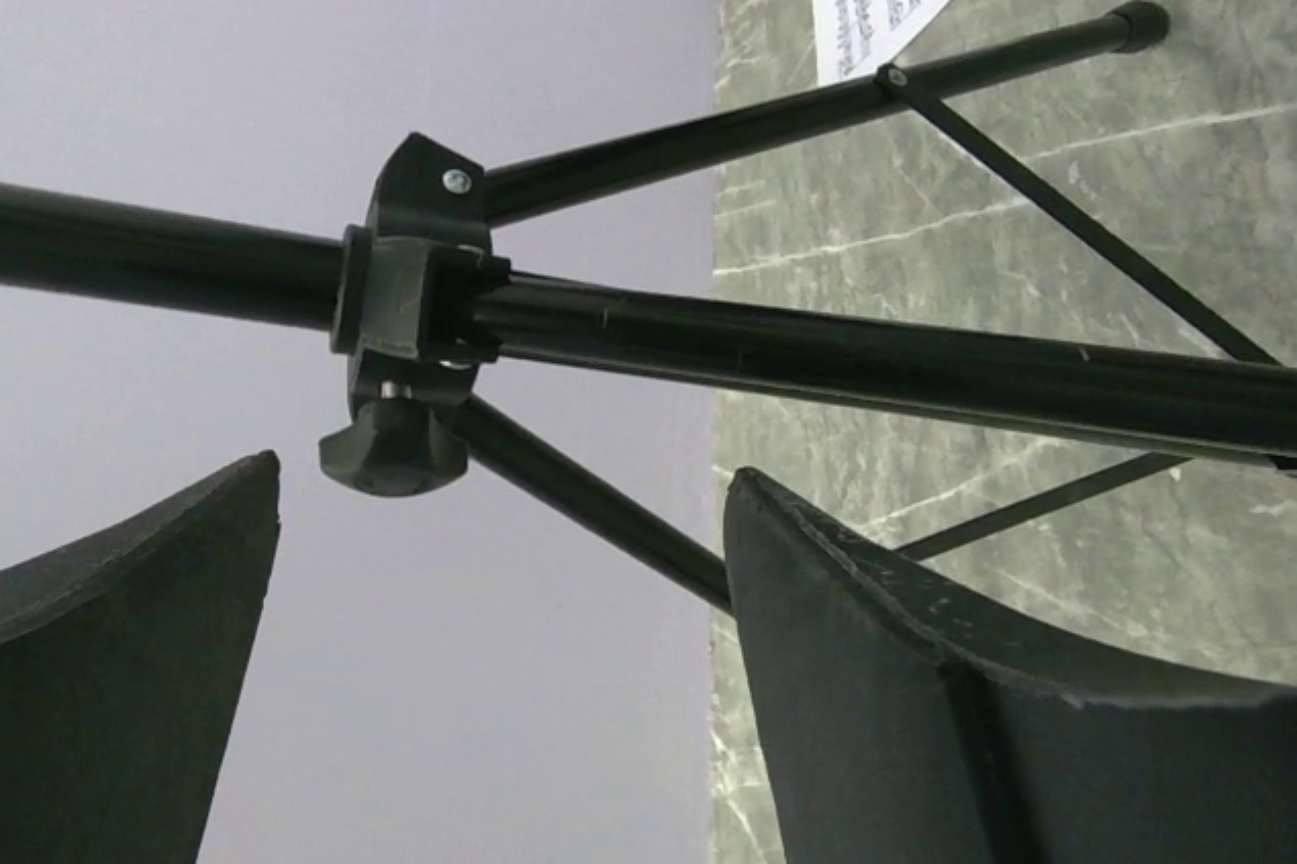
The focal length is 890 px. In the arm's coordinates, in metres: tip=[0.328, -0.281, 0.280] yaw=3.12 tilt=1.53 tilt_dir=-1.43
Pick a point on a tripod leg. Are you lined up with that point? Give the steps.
Tripod leg: pixel (505, 446)
Where the gripper would land if it went straight down: right of the image
Error right in the image ≈ -0.047 m
Error up in the image ≈ 0.030 m
Image right, in the arm's axes = (cos(yaw), sin(yaw)) = (cos(3.12), sin(3.12)) = (-1.000, 0.022)
Image up, in the arm's axes = (-sin(yaw), cos(yaw)) = (-0.022, -1.000)
Move = error right × image right + error up × image up = -0.047 × (-1.000, 0.022) + 0.030 × (-0.022, -1.000) = (0.046, -0.031) m
Goal = tip + move = (0.328, -0.281) + (0.046, -0.031) = (0.374, -0.312) m
Length of the move = √(0.046² + (-0.031)²) = 0.055 m
Lined up (within 0.02 m)? 0.055 ≥ 0.02, so no
